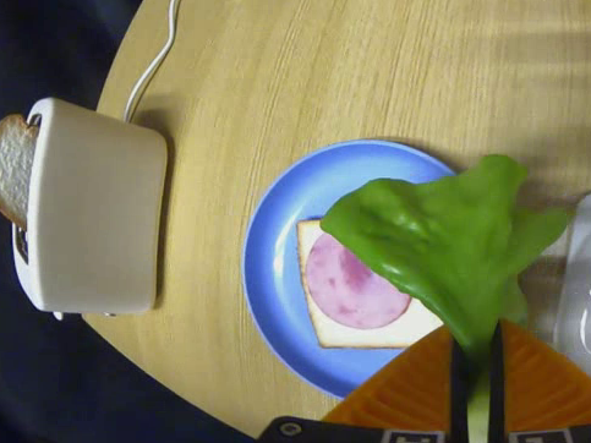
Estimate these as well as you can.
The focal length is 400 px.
- How far is the spot at pixel [245, 361] from where the picture was taken (inches)?
= 14.6
- Which of the two, the bread at [359, 337] or the blue plate at [272, 244], is further from the camera?
= blue plate
- i need the depth for the counter at [543, 97]
(in inches)
= 8.5
- what is distance between the counter at [543, 97] and the leafy greens at [448, 244]
(in inches)
= 6.7
- What is the distance between the bread at [359, 337] and the blue plate at [272, 244], measured point to point (inches)?
= 4.1
